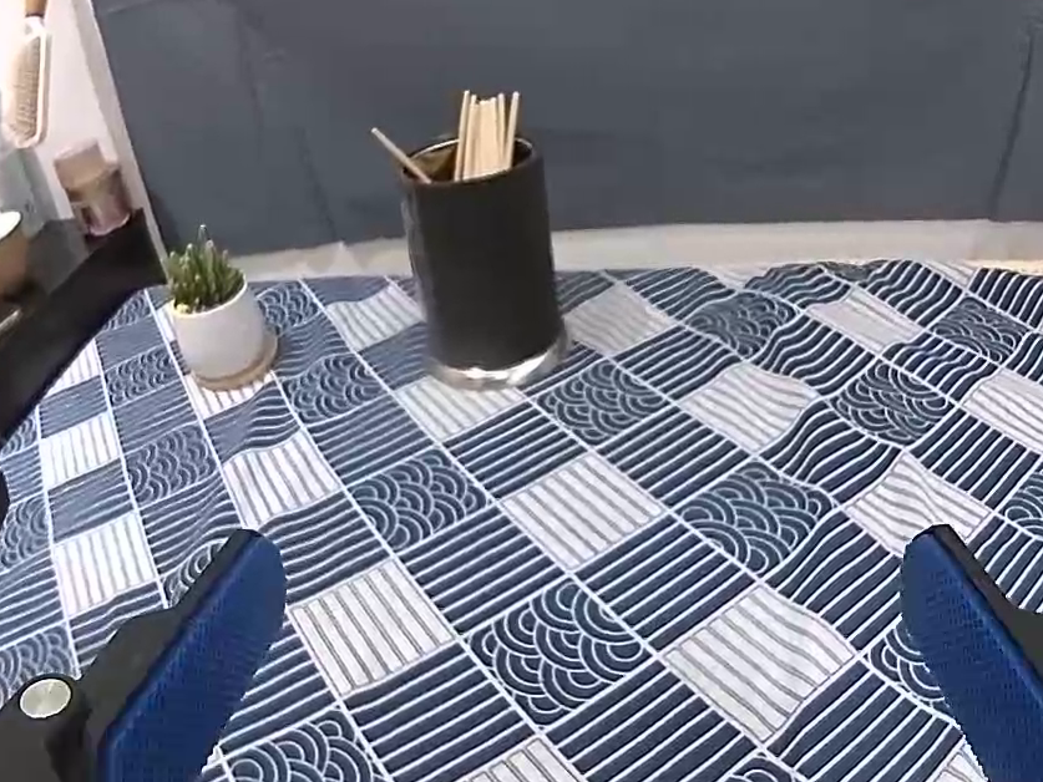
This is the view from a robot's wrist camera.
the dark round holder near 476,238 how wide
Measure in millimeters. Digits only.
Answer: 100
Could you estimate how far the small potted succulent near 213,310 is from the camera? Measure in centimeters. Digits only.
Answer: 56.2
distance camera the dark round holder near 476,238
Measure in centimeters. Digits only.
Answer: 52.0
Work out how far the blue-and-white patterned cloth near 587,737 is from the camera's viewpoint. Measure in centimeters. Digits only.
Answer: 33.3
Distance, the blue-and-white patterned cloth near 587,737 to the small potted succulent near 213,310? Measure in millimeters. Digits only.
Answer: 429
